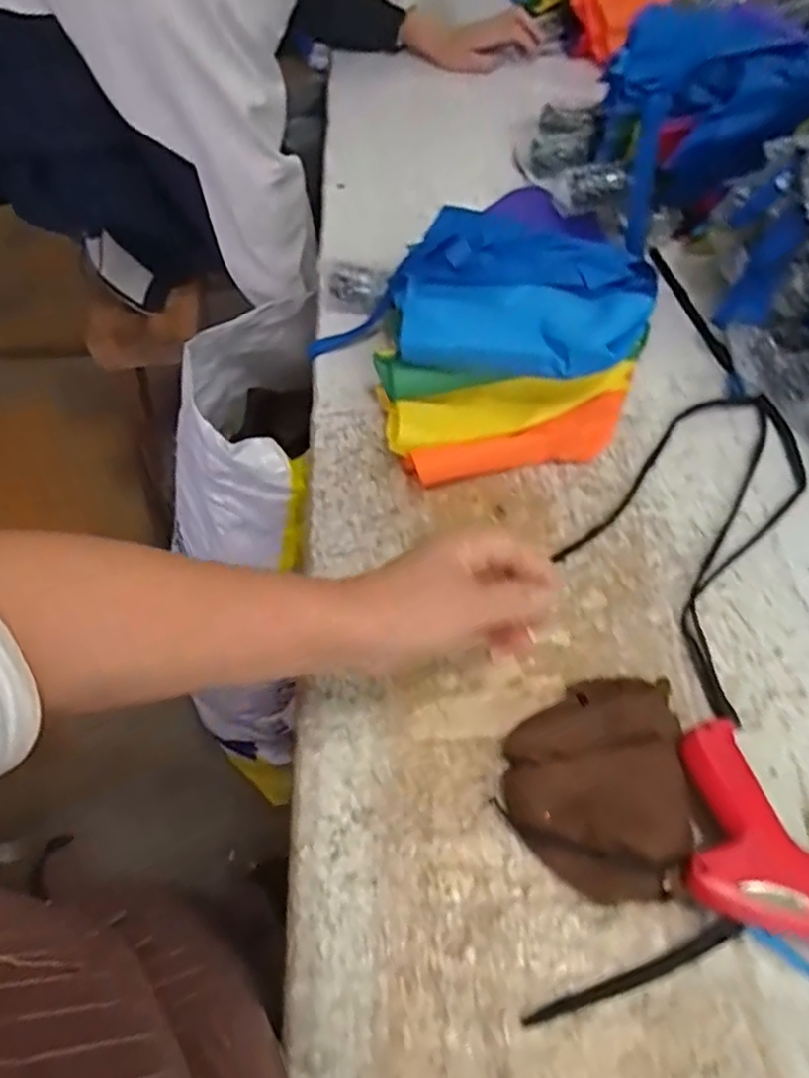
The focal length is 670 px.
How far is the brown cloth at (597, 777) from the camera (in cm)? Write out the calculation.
Edge pixels: (610, 679), (610, 905)
True size ≈ 14.1 cm
Size in pixels = 905 - 679 = 226 px
Distance = focal length × true size / size in pixels = 670 × 14.1 / 226 = 41.8 cm
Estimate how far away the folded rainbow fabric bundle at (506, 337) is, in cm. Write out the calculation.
Edge pixels: (622, 244), (407, 468)
True size ≈ 26.7 cm
Size in pixels = √((622 - 407)² + (468 - 244)²) = 310 px
Distance = focal length × true size / size in pixels = 670 × 26.7 / 310 = 57.7 cm
